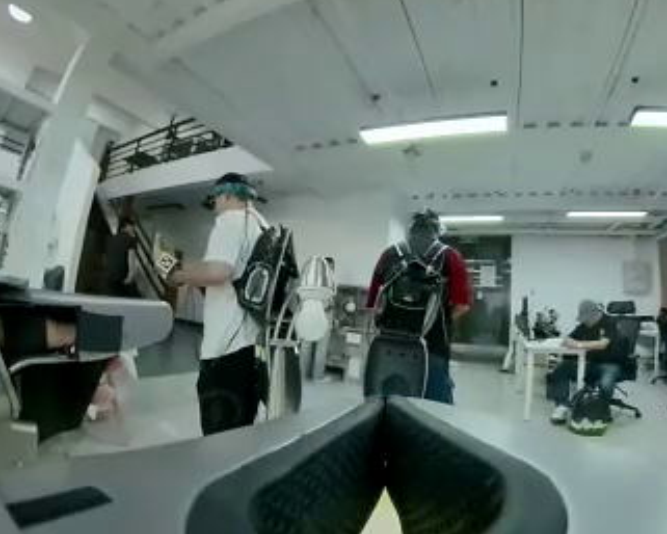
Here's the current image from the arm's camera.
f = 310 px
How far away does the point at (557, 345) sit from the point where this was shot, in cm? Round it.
I'd estimate 244 cm.
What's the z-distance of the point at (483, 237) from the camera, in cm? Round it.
Roughly 519 cm from the viewpoint.
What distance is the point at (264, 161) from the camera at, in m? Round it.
The point at (264, 161) sits about 3.64 m away.
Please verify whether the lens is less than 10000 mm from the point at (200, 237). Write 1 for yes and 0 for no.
1
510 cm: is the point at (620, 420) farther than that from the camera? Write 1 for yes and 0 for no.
0
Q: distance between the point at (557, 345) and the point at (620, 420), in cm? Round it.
roughly 110 cm
